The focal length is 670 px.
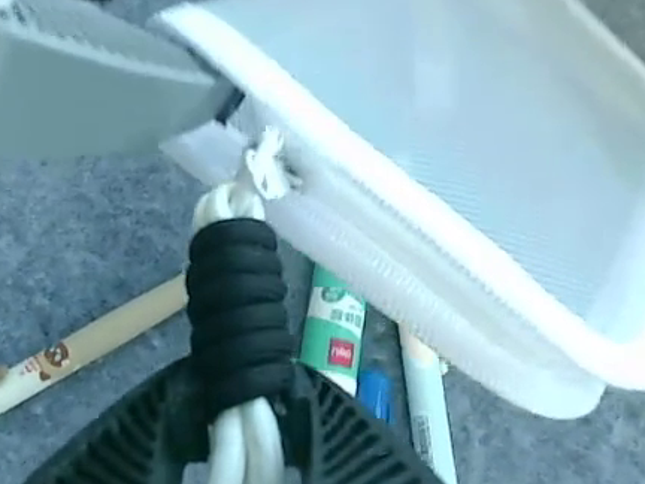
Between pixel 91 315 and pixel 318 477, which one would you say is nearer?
pixel 318 477

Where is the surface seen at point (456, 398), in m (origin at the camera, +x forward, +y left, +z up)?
(0.231, -0.045, -0.053)

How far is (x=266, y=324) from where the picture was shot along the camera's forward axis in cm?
11.4

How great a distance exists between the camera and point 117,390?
21.3 centimetres

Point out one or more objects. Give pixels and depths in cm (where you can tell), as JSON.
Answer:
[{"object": "white pen", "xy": [426, 408], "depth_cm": 22.2}, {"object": "beige pen", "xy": [14, 387], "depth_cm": 20.0}, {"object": "green-labelled tube", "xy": [336, 323], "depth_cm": 21.6}, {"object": "blue pen", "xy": [374, 396]}]

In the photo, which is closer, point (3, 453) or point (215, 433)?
point (215, 433)

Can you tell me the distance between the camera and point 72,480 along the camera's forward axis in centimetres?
8.9

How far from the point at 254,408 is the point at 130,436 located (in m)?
0.021

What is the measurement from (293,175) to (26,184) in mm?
142

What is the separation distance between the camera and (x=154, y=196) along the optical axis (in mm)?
242

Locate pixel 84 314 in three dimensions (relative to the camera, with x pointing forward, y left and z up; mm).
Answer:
(221, 80, -24)

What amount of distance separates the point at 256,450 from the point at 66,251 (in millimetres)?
144

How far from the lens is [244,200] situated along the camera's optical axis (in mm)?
125

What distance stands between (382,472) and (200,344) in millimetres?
39

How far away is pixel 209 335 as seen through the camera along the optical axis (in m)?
0.114

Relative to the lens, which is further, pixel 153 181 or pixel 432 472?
pixel 153 181

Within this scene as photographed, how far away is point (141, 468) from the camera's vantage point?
0.095 metres

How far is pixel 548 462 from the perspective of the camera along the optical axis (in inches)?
8.99
